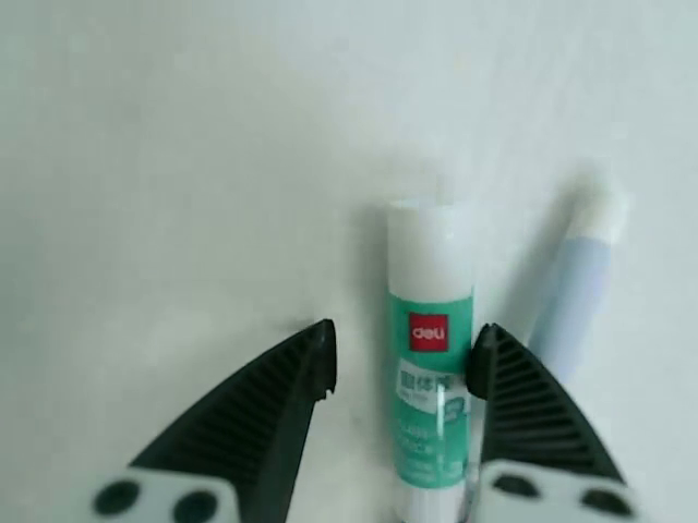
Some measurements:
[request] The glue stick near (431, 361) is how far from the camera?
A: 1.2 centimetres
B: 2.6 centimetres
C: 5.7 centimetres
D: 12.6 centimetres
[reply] D
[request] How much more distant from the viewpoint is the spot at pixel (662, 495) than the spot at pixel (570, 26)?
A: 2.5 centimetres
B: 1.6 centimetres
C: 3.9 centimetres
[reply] C
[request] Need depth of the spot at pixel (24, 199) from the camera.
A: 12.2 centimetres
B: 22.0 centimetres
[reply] A
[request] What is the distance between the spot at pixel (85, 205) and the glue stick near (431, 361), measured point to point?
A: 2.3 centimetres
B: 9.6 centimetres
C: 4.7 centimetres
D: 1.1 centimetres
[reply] B
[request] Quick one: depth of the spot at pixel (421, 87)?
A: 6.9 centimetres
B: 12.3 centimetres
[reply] B
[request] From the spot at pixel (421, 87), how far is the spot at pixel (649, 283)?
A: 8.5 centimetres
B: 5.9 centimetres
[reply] A
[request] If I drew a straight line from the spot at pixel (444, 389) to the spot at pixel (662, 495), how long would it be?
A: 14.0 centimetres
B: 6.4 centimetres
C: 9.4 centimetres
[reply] C
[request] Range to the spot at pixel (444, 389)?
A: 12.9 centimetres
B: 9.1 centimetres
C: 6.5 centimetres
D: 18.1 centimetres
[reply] A
